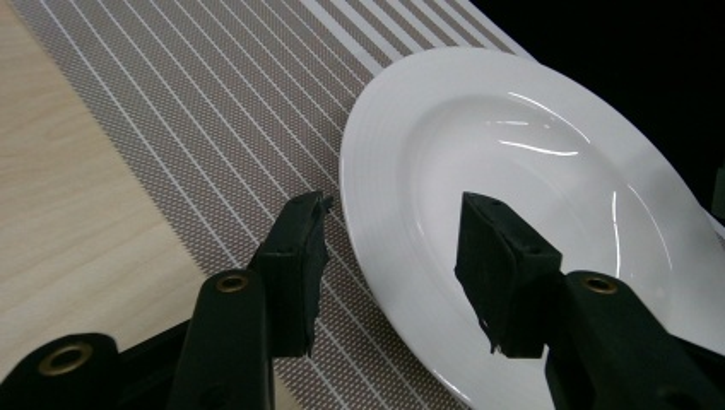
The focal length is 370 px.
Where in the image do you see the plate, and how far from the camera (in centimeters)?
[530, 146], 23.5 centimeters

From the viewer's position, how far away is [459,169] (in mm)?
216

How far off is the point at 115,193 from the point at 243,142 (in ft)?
0.205

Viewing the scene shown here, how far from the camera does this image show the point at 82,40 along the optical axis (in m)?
0.195

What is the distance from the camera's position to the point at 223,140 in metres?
0.189

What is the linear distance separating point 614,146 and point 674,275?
83mm

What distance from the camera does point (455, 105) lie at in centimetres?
21.7

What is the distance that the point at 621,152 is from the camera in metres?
0.231

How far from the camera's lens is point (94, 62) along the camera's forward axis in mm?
191

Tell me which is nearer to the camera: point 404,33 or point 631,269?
point 631,269

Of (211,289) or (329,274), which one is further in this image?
(329,274)

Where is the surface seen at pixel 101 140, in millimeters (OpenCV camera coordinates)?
(-121, -30, 171)

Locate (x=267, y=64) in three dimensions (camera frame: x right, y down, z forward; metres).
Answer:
(-0.058, -0.086, 0.224)

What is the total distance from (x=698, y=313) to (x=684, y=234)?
1.89 inches

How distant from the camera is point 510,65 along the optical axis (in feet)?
0.773

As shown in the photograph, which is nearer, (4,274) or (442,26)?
(4,274)

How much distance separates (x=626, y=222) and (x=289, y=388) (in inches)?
8.22

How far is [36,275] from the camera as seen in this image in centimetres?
13.9
